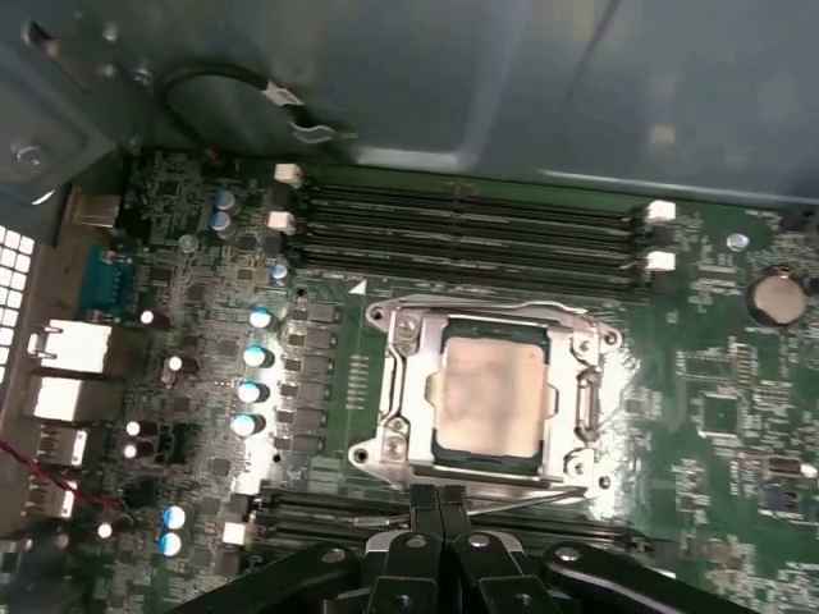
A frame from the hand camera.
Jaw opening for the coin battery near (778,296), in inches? About 0.9 in.
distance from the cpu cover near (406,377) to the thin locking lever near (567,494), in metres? About 0.075 m.
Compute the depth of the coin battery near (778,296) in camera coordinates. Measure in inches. About 7.9 in.
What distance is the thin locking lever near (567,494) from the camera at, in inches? About 7.5 in.
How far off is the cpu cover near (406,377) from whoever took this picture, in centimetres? About 19.6 cm.
